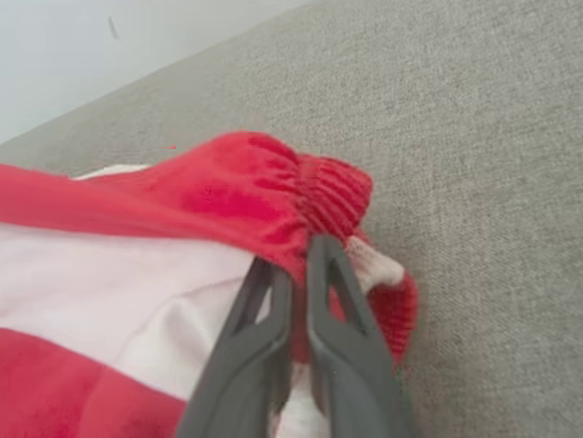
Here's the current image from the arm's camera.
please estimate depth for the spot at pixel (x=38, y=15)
48.2 cm.
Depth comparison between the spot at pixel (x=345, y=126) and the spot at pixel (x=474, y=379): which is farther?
The spot at pixel (x=345, y=126).
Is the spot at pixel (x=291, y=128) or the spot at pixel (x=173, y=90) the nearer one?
The spot at pixel (x=291, y=128).
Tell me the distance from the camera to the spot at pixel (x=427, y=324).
12.4 cm.
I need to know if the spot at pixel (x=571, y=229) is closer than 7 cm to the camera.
No.
